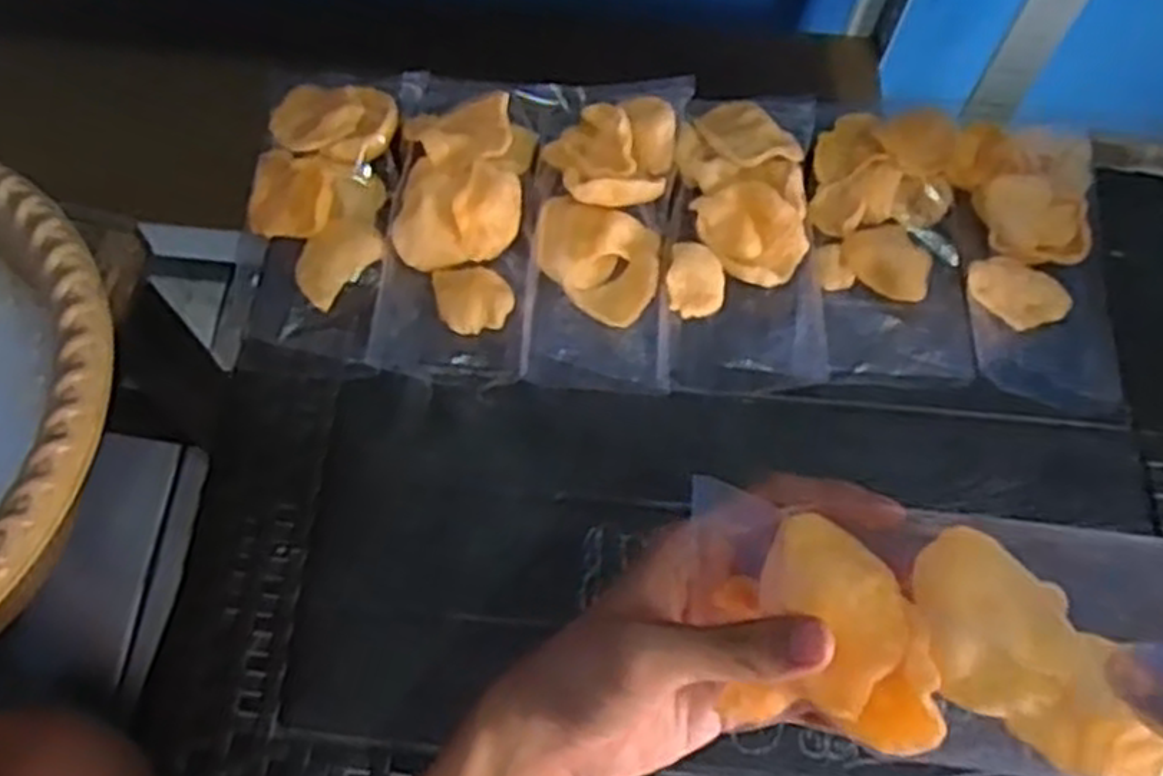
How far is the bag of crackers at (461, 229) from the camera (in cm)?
58.8
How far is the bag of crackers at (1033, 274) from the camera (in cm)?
58.5
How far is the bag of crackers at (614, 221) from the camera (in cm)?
58.1
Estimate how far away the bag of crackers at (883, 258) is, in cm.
59.2
